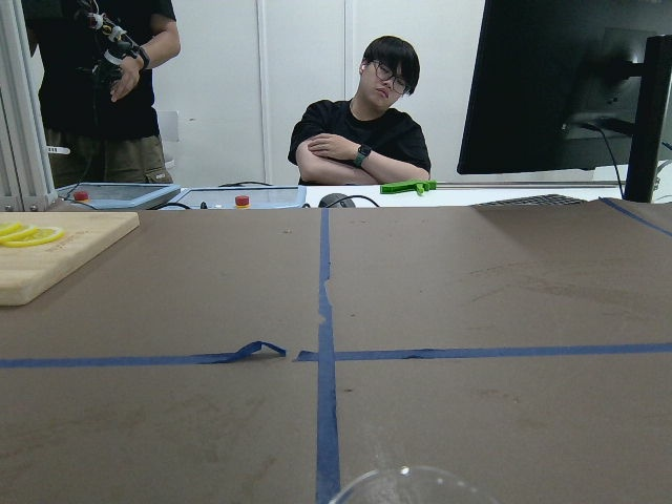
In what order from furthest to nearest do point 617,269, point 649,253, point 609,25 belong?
point 609,25
point 649,253
point 617,269

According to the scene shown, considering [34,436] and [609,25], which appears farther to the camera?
[609,25]

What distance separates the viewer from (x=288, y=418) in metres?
0.25

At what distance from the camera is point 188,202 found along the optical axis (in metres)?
1.07

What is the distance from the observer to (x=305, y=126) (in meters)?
1.66

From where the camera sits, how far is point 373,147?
5.282ft

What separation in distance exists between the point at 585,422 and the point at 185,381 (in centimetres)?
22.0

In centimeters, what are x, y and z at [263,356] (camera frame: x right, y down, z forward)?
(-4.8, 6.8, 31.2)

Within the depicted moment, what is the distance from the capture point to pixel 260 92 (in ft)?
7.98

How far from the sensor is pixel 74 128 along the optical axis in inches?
59.68

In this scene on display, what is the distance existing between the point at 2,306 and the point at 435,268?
0.37m

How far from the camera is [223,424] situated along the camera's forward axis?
9.78 inches

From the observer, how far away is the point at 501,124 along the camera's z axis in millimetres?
721

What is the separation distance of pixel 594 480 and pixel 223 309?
0.877 ft

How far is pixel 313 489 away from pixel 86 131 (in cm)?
160.2

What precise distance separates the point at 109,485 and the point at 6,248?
350mm

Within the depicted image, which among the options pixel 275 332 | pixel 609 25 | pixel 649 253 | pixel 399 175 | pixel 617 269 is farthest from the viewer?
pixel 399 175

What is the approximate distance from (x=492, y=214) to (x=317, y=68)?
6.518 ft

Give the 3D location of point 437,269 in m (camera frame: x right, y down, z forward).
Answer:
(0.095, 0.018, 0.458)

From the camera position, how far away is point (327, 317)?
0.36m

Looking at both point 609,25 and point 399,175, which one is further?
point 399,175

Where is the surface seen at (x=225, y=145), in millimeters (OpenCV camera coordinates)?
(-576, -541, 2498)

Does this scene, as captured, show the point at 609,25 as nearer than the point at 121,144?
Yes
